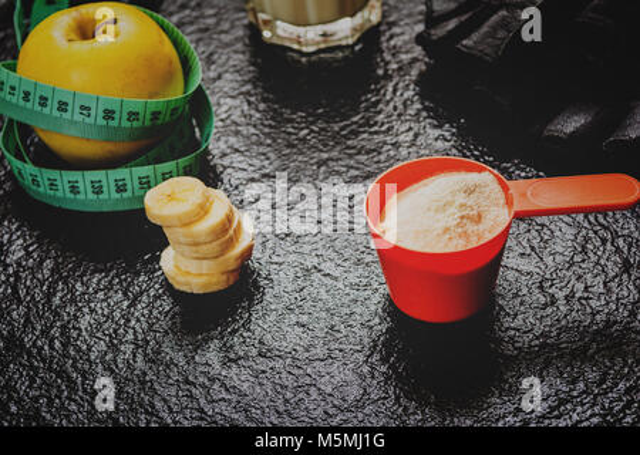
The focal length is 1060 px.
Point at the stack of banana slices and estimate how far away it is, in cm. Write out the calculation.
Location: (199, 235)
Edges: (169, 179), (228, 286)
Size in pixels = √((228 - 169)² + (286 - 179)²) = 122 px
Physical size ≈ 4.9 cm
Distance from the camera = focal length · physical size / size in pixels = 1060 · 4.9 / 122 = 42.6 cm
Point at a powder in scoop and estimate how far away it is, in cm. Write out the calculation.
Location: (445, 212)
Edges: (379, 226), (505, 201)
Size in pixels = √((505 - 379)² + (226 - 201)²) = 128 px
Physical size ≈ 4.9 cm
Distance from the camera = focal length · physical size / size in pixels = 1060 · 4.9 / 128 = 40.6 cm
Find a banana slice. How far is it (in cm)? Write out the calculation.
Location: (195, 279)
Edges: (161, 266), (231, 285)
Size in pixels = √((231 - 161)² + (285 - 266)²) = 73 px
Physical size ≈ 3.0 cm
Distance from the camera = focal length · physical size / size in pixels = 1060 · 3.0 / 73 = 43.6 cm
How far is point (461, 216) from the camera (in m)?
0.40
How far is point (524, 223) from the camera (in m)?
0.46
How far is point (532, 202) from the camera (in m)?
0.41
